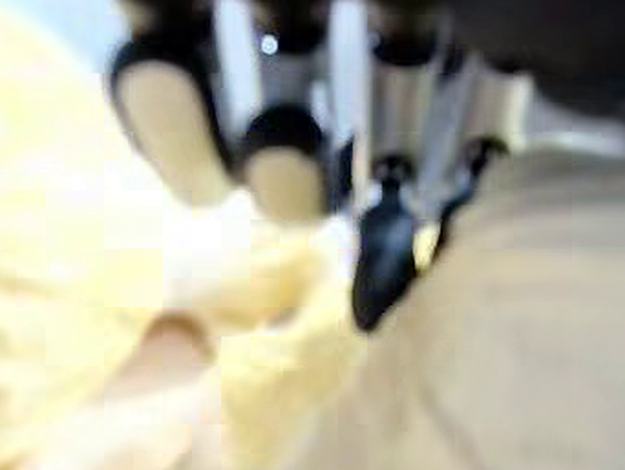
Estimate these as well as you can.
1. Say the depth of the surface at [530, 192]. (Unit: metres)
The camera is 0.084 metres from the surface at [530, 192].
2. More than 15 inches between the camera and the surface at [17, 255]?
no
